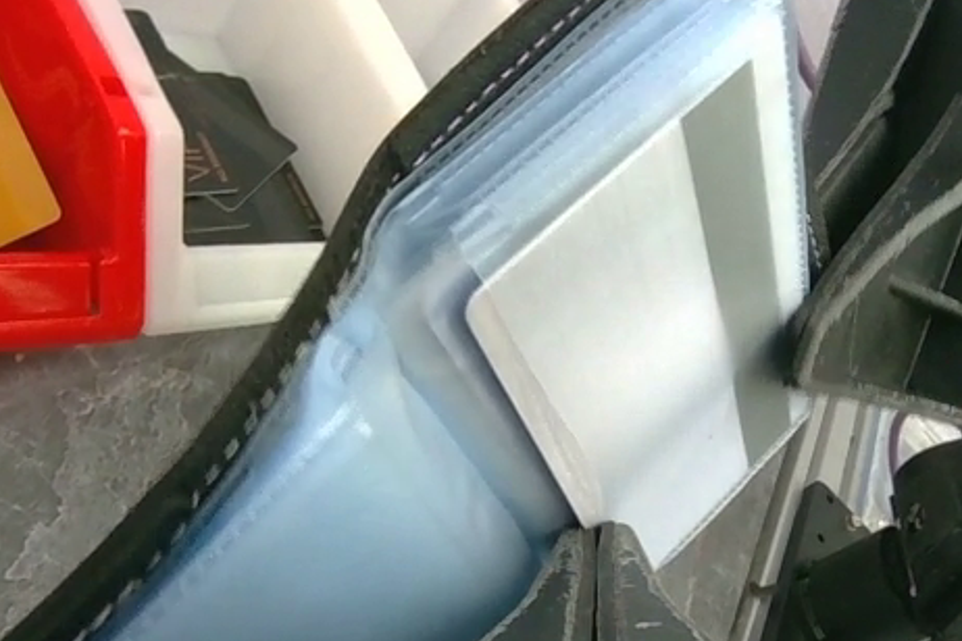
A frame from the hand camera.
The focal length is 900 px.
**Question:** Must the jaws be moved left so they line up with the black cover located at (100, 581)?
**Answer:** yes

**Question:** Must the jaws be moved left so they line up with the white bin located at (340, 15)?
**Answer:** yes

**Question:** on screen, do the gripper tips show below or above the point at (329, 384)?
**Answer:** below

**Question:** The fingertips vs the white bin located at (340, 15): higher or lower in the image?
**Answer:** lower

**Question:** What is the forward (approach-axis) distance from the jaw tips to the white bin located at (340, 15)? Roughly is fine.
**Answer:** 29 cm

